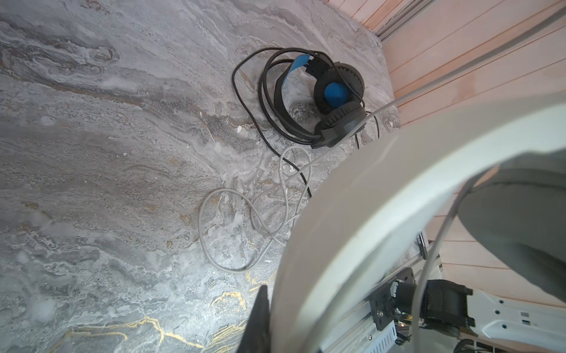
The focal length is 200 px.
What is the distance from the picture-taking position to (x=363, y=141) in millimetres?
536

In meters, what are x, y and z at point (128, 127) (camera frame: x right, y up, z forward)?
(-0.183, 0.063, 0.245)

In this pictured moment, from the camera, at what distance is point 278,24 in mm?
429

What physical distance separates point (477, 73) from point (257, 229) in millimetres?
761

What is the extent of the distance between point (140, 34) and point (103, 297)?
1.011ft

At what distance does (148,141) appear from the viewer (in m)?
0.254

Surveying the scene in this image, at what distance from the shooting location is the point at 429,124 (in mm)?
61

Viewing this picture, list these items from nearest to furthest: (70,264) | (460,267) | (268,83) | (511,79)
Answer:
(70,264) → (268,83) → (511,79) → (460,267)

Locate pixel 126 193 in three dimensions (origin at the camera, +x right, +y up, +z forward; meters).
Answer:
(-0.177, -0.013, 0.232)

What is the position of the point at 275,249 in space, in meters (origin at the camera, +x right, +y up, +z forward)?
(-0.002, -0.105, 0.328)

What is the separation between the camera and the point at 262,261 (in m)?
0.311

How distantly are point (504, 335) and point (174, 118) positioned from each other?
0.585 meters

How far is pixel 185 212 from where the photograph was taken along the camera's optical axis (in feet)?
0.863

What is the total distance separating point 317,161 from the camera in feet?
1.361

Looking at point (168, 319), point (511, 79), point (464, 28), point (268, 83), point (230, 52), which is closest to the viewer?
point (168, 319)

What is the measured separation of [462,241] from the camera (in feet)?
2.091

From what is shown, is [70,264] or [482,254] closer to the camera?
[70,264]

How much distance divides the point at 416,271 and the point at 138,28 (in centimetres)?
78.3

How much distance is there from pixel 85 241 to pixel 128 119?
13.7 centimetres

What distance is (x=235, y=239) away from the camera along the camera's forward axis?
294 mm

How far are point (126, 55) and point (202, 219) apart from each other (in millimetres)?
223

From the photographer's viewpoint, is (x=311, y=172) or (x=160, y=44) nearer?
(x=160, y=44)

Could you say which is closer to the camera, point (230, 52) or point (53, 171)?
point (53, 171)
